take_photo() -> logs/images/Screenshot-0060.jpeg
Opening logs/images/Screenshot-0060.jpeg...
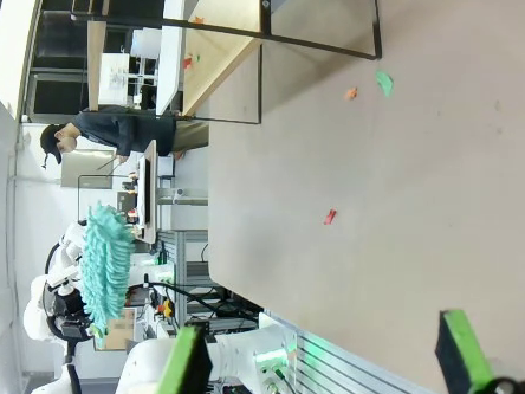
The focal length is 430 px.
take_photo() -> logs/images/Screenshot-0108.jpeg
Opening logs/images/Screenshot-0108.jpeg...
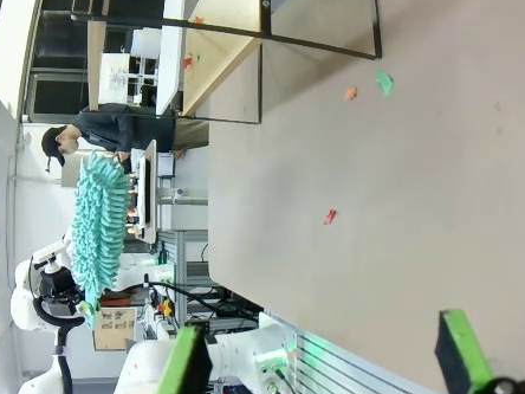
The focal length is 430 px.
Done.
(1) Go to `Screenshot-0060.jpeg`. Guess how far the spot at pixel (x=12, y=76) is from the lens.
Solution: 4.81 m
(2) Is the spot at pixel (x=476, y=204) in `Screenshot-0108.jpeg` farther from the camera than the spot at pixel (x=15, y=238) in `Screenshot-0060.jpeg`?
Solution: nope
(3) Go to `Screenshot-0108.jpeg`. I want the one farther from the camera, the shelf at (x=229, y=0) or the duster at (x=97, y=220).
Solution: the duster
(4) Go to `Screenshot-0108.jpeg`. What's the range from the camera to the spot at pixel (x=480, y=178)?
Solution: 0.36 m
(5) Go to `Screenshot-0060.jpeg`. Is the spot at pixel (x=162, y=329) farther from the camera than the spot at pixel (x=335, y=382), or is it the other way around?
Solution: the spot at pixel (x=162, y=329)
